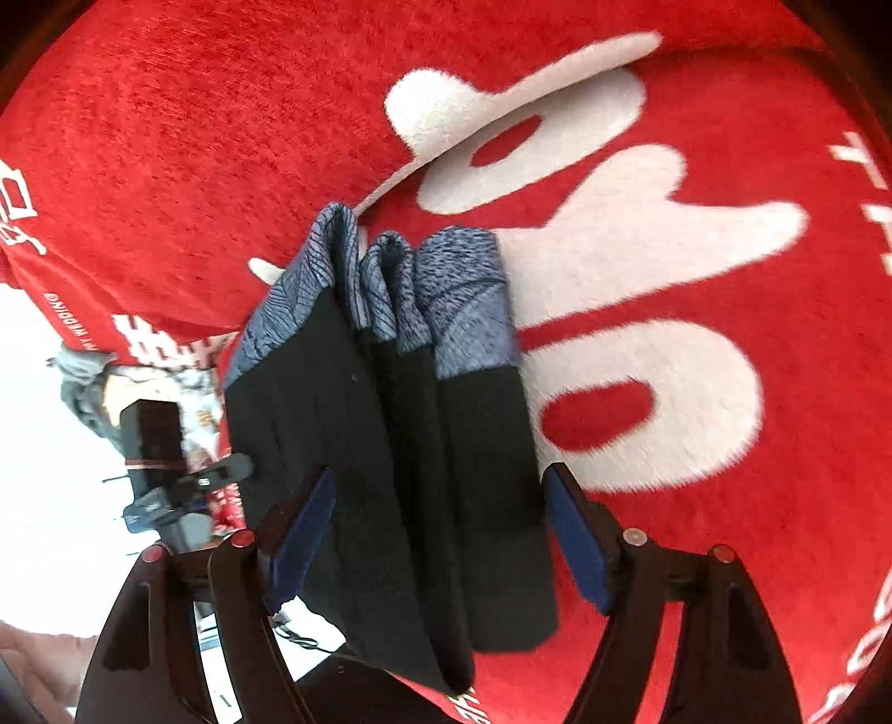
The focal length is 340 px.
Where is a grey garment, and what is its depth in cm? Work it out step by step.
Position in the image: (460, 272)
Opposite edges: (419, 308), (508, 292)
Size in pixels = √((508 - 419)² + (308 - 292)²) = 90 px
Actual size ≈ 3.6 cm
Depth = focal length × actual size / size in pixels = 340 × 3.6 / 90 = 13.6 cm
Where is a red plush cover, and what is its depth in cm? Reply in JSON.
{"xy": [689, 212], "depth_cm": 8.7}
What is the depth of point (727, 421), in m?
0.08
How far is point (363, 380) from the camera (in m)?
0.13
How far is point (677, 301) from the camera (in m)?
0.09
